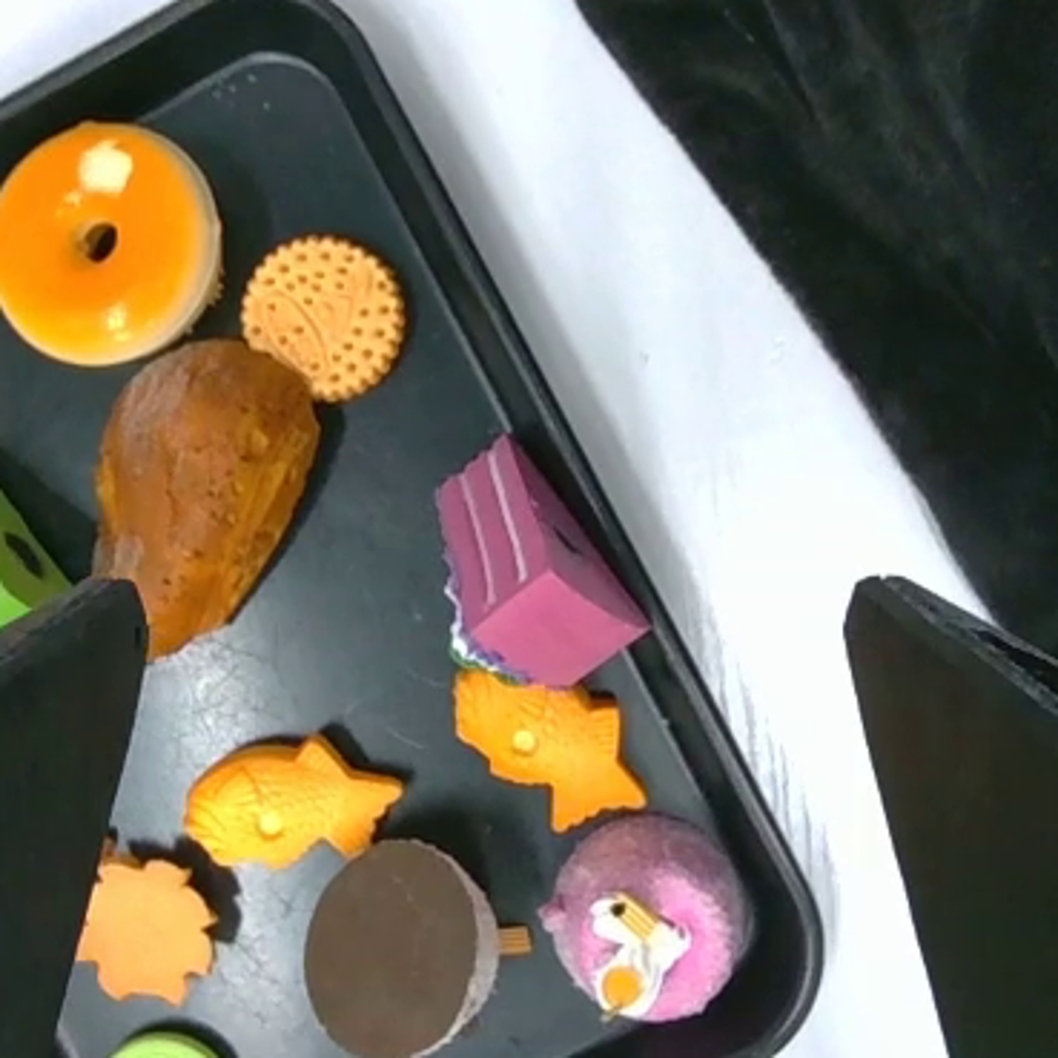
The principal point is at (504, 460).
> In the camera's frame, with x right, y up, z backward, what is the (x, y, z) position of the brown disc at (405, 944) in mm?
(-27, -132, -336)
